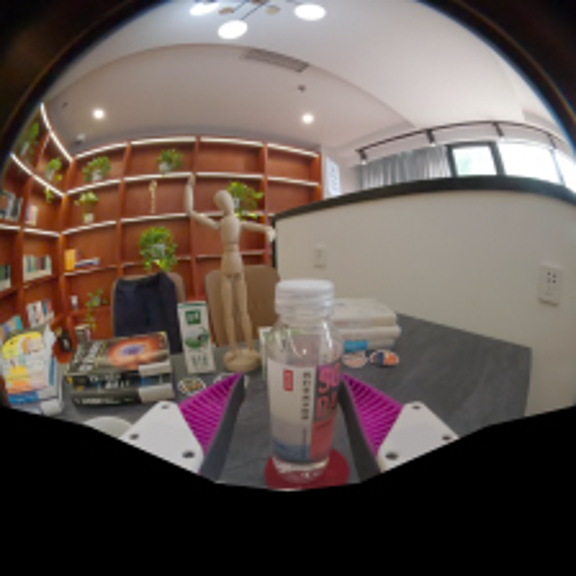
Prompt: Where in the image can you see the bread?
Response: no bread visible

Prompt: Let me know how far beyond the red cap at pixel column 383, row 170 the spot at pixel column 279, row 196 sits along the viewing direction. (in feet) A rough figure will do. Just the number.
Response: not in this picture

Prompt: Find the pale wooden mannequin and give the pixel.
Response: column 235, row 266

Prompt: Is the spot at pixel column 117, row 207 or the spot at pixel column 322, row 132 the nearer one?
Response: spot at pixel column 117, row 207

